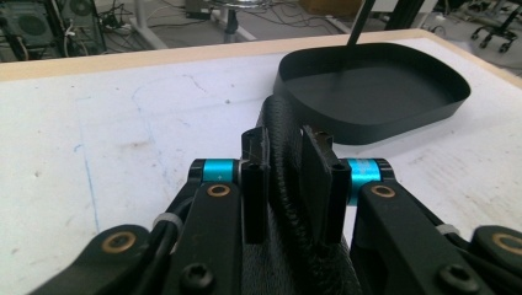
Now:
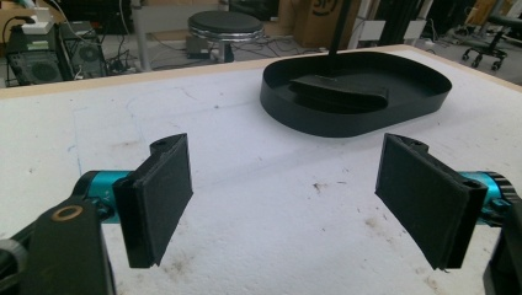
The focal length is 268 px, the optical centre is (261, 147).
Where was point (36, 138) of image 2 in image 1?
[38, 133]
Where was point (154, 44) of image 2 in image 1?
[151, 0]
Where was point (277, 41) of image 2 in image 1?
[282, 4]
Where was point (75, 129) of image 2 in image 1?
[80, 124]
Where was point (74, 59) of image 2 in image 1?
[64, 12]
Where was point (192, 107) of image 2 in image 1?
[202, 101]
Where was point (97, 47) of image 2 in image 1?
[90, 0]
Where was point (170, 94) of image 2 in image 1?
[178, 83]
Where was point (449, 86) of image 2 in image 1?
[468, 91]
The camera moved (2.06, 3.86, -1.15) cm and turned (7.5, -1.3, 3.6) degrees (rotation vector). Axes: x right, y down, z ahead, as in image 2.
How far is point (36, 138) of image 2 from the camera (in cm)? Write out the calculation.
Same point in image 1: (38, 133)
Lens distortion: small
Corrected for the turn = (38, 133) rotated by (-7.5, 1.3, -3.6) degrees = (48, 182)
Shift in y = 182 - 138 = 44 px
Pixels from centre = 182 - 147 = 35 px
Depth = (focal length * move down - pixels from centre * move ahead) / shift = (268 * 3.86 - 35 * (-1.15)) / 44 = (1034.48 - (-40.25)) / 44 = 1074.73 / 44 = 24.4 cm
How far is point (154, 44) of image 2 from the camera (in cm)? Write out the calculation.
Same point in image 1: (151, 0)
Lens distortion: small
Corrected for the turn = (151, 0) rotated by (-7.5, 1.3, -3.6) degrees = (157, 50)
Shift in y = 50 - 44 = 6 px, too small to triangulate
Depth by eye ~ 219.6 cm
